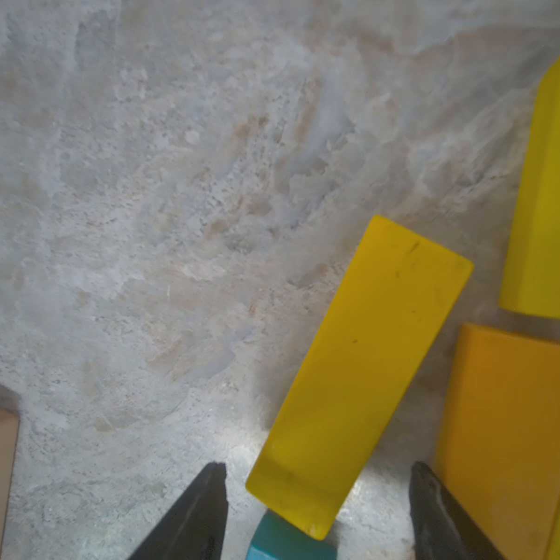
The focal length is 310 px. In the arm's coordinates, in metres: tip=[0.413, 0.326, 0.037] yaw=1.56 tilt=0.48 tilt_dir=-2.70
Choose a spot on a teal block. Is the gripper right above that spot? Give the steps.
Teal block: pixel (286, 540)
Going straight down, the gripper lands at: (315, 475)
Gap right in the picture ≈ -0.013 m
Gap up in the picture ≈ -0.028 m
Picture right, in the arm's axes = (cos(yaw), sin(yaw)) = (cos(1.56), sin(1.56)) = (0.011, 1.000)
Picture up, in the arm's axes = (-sin(yaw), cos(yaw)) = (-1.000, 0.011)
Move = gap right × picture right + gap up × picture up = -0.013 × (0.011, 1.000) + (-0.028) × (-1.000, 0.011) = (0.028, -0.013) m
Goal = tip + move = (0.413, 0.326) + (0.028, -0.013) = (0.441, 0.313) m
Distance to move = √(0.028² + (-0.013)²) = 0.031 m
Lined up (within 0.02 m)? 0.031 ≥ 0.02, so no
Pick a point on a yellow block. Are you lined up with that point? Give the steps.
Yellow block: pixel (364, 368)
Going straight down, the gripper lands at: (315, 475)
Gap right in the picture ≈ 0.014 m
Gap up in the picture ≈ 0.032 m
Picture right, in the arm's axes = (cos(yaw), sin(yaw)) = (cos(1.56), sin(1.56)) = (0.011, 1.000)
Picture up, in the arm's axes = (-sin(yaw), cos(yaw)) = (-1.000, 0.011)
Move = gap right × picture right + gap up × picture up = 0.014 × (0.011, 1.000) + 0.032 × (-1.000, 0.011) = (-0.032, 0.014) m
Goal = tip + move = (0.413, 0.326) + (-0.032, 0.014) = (0.381, 0.340) m
Distance to move = √((-0.032)² + 0.014²) = 0.035 m
Lined up (within 0.02 m)? 0.035 ≥ 0.02, so no
